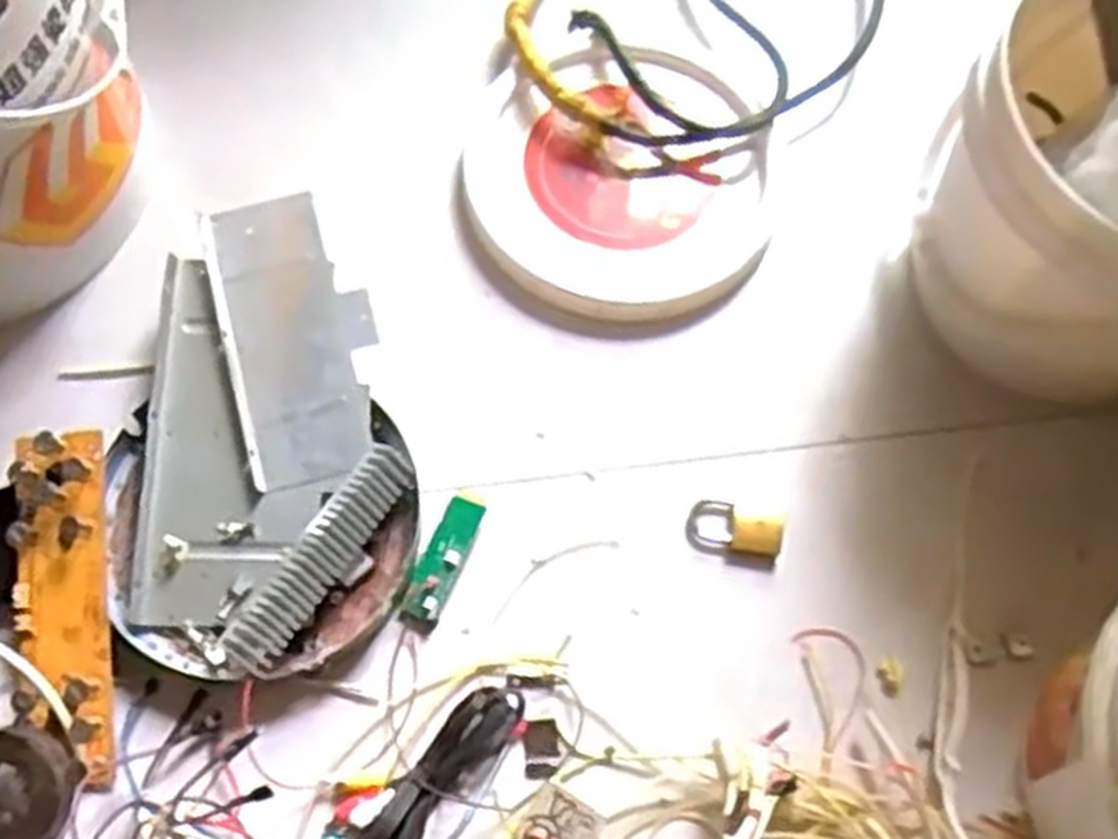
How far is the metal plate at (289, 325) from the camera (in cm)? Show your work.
Opposite edges: (268, 200), (329, 479)
Actual size ≈ 18.4 cm
Size in pixels = √((329 − 268)² + (479 − 200)²) = 286 px
Focal length ≈ 1170 px
Depth = focal length × actual size / size in pixels = 1170 × 18.4 / 286 = 75.3 cm
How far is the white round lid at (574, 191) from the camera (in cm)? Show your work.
Opposite edges: (460, 184), (769, 184)
Actual size ≈ 21.7 cm
Size in pixels = 769 − 460 = 309 px
Depth = focal length × actual size / size in pixels = 1170 × 21.7 / 309 = 82.2 cm
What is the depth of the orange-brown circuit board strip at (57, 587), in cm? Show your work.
Opposite edges: (72, 431), (86, 788)
Actual size ≈ 21.1 cm
Size in pixels = √((86 − 72)² + (788 − 431)²) = 357 px
Depth = focal length × actual size / size in pixels = 1170 × 21.1 / 357 = 69.2 cm
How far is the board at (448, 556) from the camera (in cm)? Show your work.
Opposite edges: (472, 497), (411, 627)
Actual size ≈ 9.0 cm
Size in pixels = √((472 − 411)² + (627 − 497)²) = 144 px
Depth = focal length × actual size / size in pixels = 1170 × 9.0 / 144 = 73.1 cm
